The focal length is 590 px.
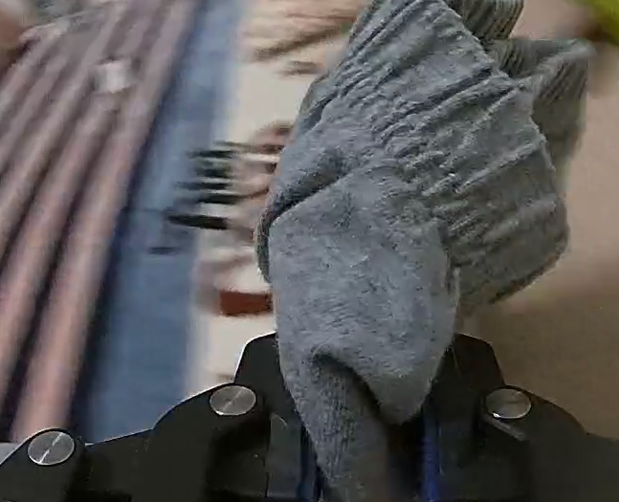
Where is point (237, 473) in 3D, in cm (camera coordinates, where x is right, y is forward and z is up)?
(-1.1, 8.1, -3.3)

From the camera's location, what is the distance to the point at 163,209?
500mm

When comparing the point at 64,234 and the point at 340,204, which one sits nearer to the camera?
the point at 340,204

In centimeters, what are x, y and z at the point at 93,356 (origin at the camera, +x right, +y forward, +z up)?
(-15.2, 39.5, -7.8)

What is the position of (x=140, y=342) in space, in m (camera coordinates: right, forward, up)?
(-0.117, 0.396, -0.066)

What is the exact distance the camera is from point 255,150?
0.53 metres

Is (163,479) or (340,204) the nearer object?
(163,479)

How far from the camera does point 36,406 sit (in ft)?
1.21

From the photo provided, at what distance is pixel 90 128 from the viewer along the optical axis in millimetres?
662

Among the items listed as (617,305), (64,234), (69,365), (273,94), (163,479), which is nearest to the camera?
(163,479)

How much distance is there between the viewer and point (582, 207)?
265mm

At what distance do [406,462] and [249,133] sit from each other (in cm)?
48.8

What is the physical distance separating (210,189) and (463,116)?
0.42 metres

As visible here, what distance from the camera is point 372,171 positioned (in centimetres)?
9.5

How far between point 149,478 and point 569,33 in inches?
14.72

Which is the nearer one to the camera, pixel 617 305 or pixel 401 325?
pixel 401 325

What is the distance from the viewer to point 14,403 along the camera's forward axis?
0.38 metres

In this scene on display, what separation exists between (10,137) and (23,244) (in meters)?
0.27

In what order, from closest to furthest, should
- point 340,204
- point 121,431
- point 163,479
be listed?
point 163,479, point 340,204, point 121,431

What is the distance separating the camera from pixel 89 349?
0.40m

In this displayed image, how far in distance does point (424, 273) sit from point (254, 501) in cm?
4.2

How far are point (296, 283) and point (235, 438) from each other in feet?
0.08

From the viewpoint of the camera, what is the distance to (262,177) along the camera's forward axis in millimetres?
491
